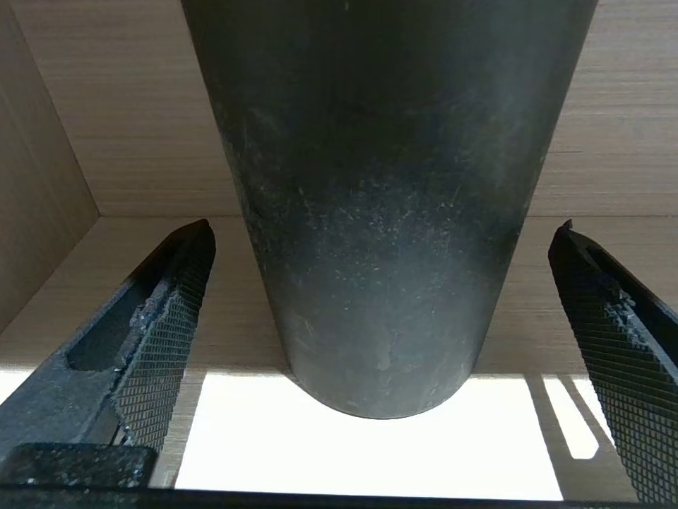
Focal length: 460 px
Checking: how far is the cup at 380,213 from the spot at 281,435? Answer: 7.6 cm
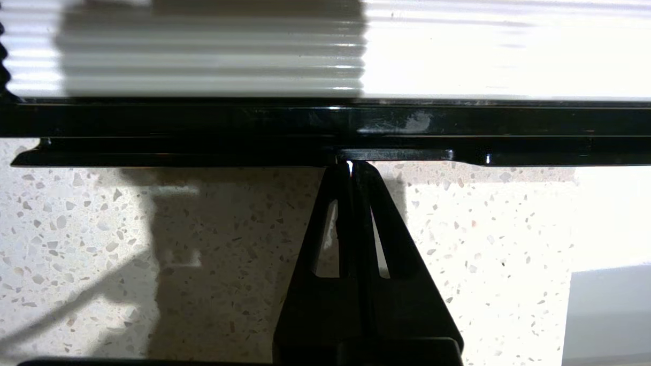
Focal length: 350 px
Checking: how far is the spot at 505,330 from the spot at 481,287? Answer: 3.2 cm
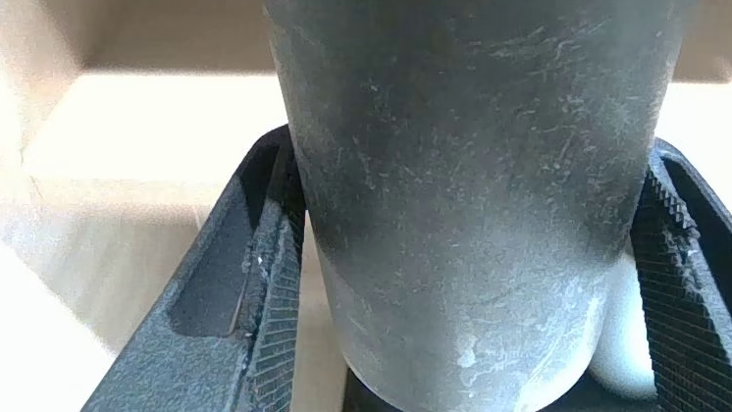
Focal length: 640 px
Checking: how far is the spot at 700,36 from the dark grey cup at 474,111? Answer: 22.1 cm
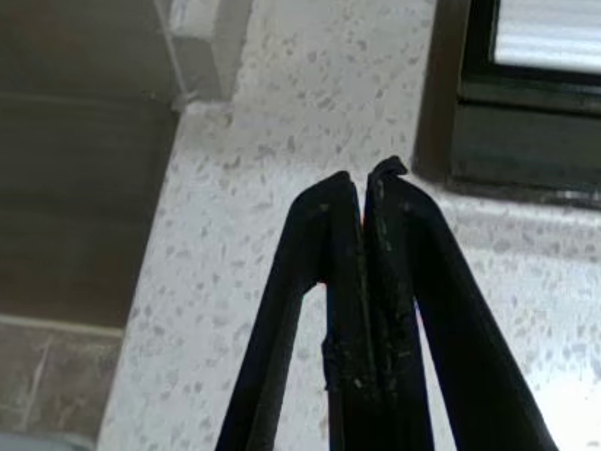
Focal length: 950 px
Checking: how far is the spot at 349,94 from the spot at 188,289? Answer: 9.9 cm
